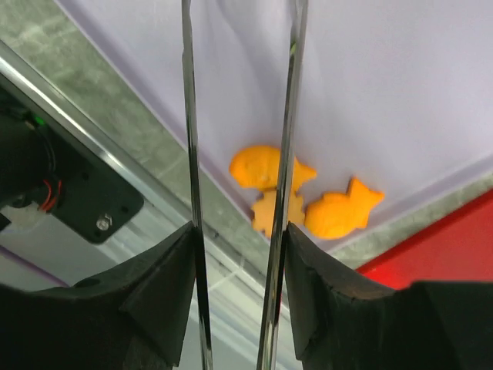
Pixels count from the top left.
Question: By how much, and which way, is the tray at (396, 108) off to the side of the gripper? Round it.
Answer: 0.10 metres to the right

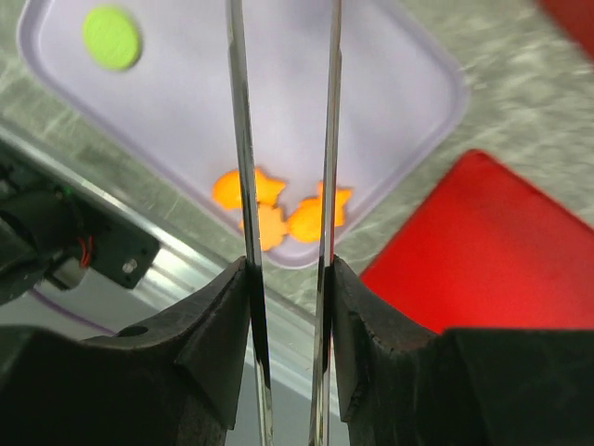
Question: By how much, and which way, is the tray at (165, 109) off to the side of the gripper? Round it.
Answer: 0.11 metres to the left

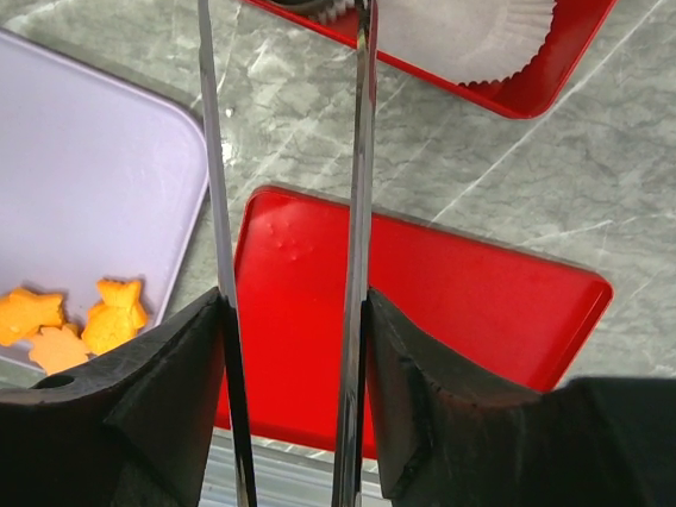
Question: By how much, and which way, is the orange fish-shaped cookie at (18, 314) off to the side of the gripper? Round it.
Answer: 0.19 metres to the left

